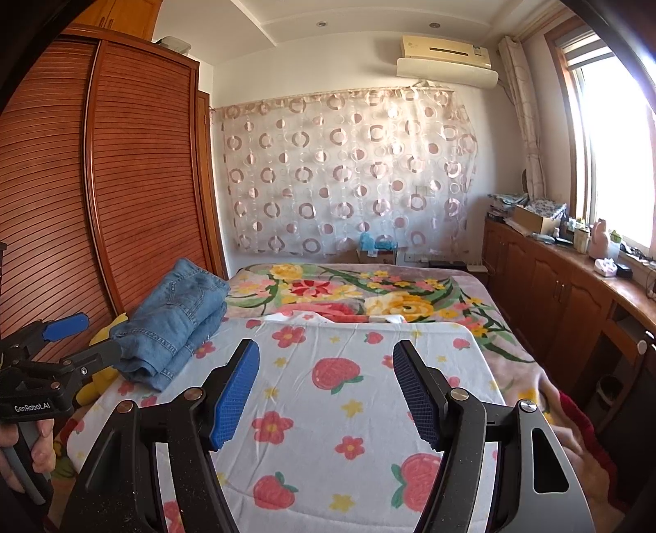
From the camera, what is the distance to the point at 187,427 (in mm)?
61

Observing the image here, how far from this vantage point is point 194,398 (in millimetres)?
74

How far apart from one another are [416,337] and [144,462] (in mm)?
479

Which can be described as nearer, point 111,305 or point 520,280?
point 111,305

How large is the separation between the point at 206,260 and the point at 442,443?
5.055 feet

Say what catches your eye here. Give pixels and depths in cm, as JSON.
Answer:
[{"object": "bed", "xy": [488, 331], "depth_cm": 89.0}, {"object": "flowered blanket", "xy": [369, 295], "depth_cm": 126.3}, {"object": "cabinet", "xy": [554, 279], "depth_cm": 102.5}, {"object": "cardboard box", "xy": [531, 219], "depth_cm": 128.9}]

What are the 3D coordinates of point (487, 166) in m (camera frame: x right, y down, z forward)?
(1.268, -0.932, 1.718)

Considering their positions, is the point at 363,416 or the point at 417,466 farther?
the point at 363,416

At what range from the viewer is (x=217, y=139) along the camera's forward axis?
1.990 m

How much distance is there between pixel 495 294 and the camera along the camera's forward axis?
1721 millimetres

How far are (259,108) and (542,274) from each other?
8.005ft

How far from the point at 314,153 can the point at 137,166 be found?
1448 millimetres

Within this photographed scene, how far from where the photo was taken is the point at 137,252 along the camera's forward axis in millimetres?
873

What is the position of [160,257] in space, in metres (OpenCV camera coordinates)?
(-0.801, -0.103, 1.019)

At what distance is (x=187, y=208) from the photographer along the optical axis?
1.195 metres

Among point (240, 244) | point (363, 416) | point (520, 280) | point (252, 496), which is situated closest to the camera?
point (252, 496)

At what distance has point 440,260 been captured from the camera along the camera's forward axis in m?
2.075

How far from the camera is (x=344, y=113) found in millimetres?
1778
